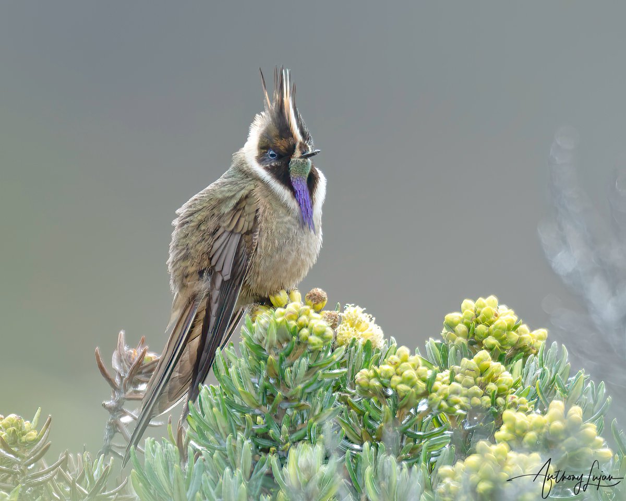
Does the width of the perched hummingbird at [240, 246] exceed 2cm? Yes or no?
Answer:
Yes
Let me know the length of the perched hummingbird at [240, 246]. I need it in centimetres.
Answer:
12.2
